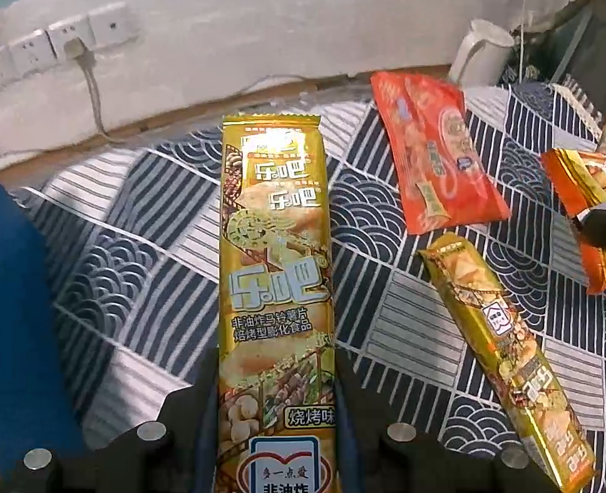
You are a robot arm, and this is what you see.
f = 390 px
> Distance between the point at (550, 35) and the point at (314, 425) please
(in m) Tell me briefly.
Roughly 1.305 meters in a straight line.
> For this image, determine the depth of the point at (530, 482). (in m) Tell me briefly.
0.057 meters or so.
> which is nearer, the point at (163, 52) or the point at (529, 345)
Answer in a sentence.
The point at (529, 345) is nearer.
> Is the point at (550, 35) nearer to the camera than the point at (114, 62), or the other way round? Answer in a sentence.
The point at (114, 62) is closest.
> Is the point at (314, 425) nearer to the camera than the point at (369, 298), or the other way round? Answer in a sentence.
The nearer one is the point at (314, 425).
